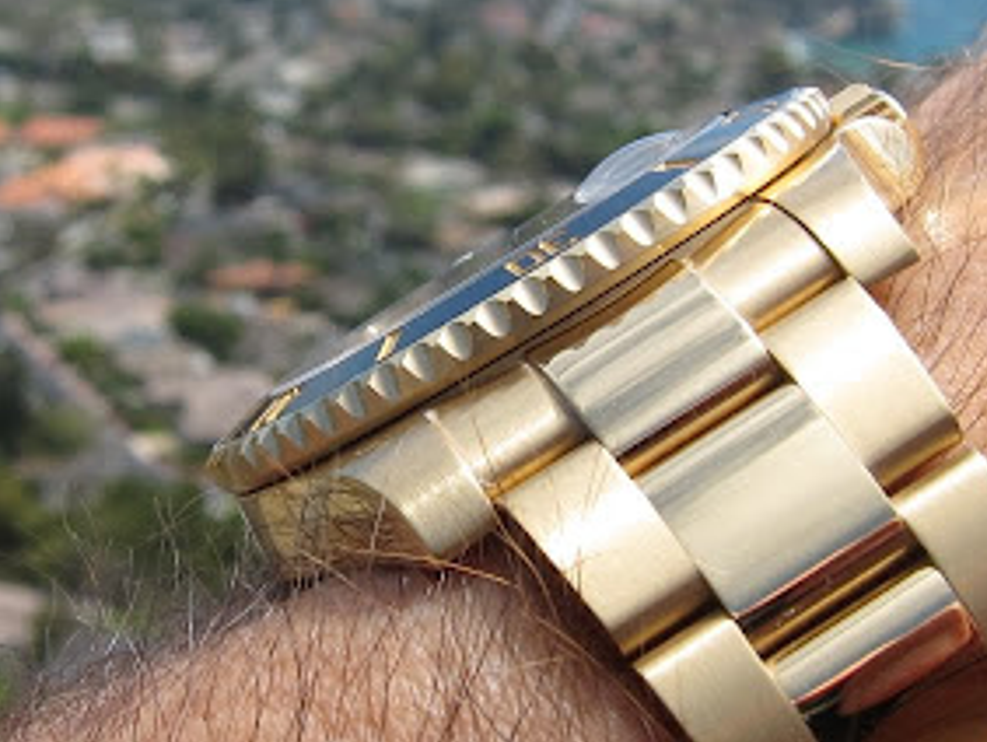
Question: Could you work out the distance between the gold wristwatch at (810,624) and the watch dial at (505,274) in centimetres? Digits only.
Answer: 2.6

Question: Can you tell how far pixel (414,390) is from the camera in centimetres? Digits only.
Answer: 11.0

Question: From the camera's point of view, is the gold wristwatch more than 8 centimeters away? Yes or no?
Answer: Yes

Question: How far is the watch dial from where the picture was taken in centimetres? Digits only.
Answer: 11.4

